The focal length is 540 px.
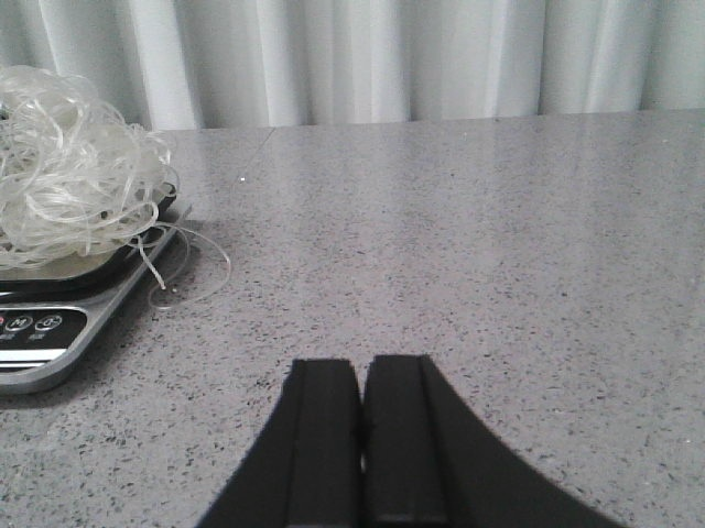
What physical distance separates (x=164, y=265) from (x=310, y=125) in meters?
0.362

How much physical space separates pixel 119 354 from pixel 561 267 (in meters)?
0.252

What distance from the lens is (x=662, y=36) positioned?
642 mm

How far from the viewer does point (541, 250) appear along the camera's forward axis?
34.9cm

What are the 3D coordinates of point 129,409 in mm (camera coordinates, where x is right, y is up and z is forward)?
(-96, -69, 238)

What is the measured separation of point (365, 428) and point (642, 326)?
23.2cm

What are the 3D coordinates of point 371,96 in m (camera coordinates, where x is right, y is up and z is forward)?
(0.029, 0.193, 0.675)

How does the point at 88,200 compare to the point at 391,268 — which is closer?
the point at 88,200

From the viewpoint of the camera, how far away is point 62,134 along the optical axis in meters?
0.292

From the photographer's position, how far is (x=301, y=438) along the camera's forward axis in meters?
0.082

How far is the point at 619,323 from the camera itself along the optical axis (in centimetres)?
27.5

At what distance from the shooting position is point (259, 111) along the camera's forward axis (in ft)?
2.322

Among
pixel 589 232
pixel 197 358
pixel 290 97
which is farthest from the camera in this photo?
pixel 290 97

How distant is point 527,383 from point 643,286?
115 millimetres

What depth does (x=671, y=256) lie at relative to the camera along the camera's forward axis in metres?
0.333

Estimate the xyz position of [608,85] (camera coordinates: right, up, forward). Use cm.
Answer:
(31.0, 19.8, 65.3)

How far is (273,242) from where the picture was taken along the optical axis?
14.98 inches

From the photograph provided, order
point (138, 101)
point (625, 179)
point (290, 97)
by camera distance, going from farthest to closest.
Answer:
point (138, 101) > point (290, 97) > point (625, 179)

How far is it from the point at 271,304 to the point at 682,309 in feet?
0.715

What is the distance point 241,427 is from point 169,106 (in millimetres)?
565

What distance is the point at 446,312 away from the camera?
291 millimetres

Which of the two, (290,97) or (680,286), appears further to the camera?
(290,97)

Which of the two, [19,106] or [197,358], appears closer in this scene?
[197,358]
